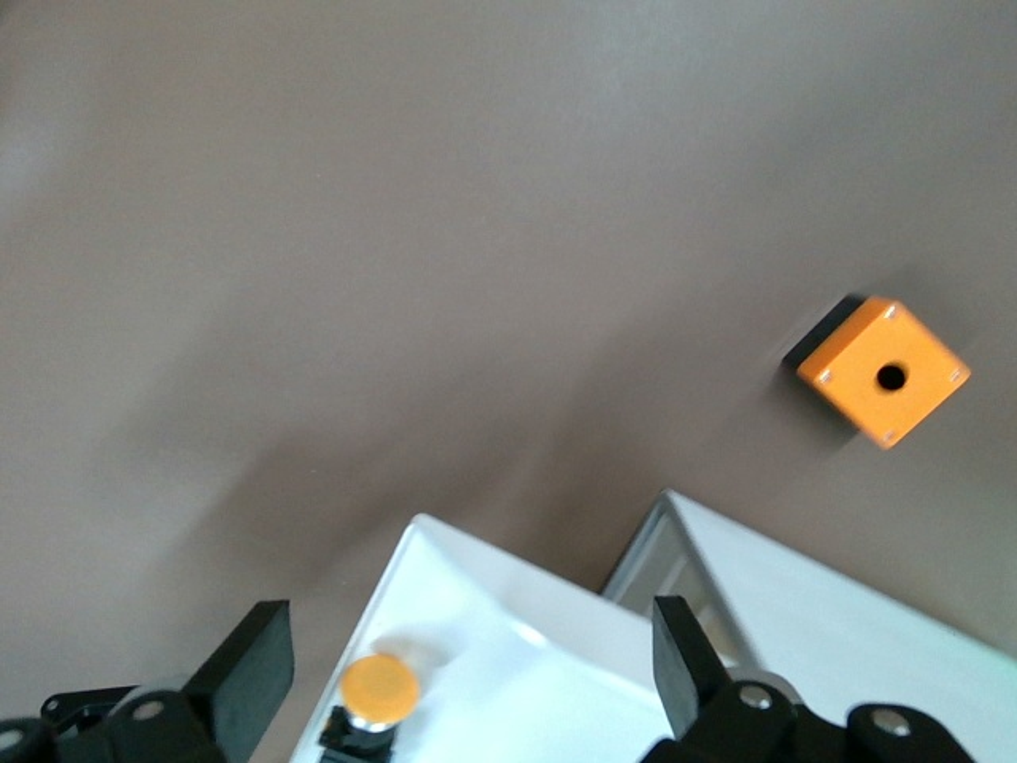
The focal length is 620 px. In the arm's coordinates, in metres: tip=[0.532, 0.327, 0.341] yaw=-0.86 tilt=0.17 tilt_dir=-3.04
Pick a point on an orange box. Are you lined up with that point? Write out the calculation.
Orange box: at (870, 356)
Spot straight below the gripper: (535, 351)
Error right in the image ≈ 0.233 m
Error up in the image ≈ 0.010 m
Image right, in the arm's axes = (cos(yaw), sin(yaw)) = (cos(-0.86), sin(-0.86)) = (0.652, -0.758)
Image up, in the arm's axes = (-sin(yaw), cos(yaw)) = (0.758, 0.652)
Move = error right · image right + error up · image up = 0.233 · (0.652, -0.758) + 0.010 · (0.758, 0.652) = (0.159, -0.170) m
New position = tip + move = (0.532, 0.327) + (0.159, -0.170) = (0.691, 0.157) m
Distance to move = √(0.159² + (-0.170)²) = 0.233 m
Lined up (within 0.02 m)? 0.233 ≥ 0.02, so no
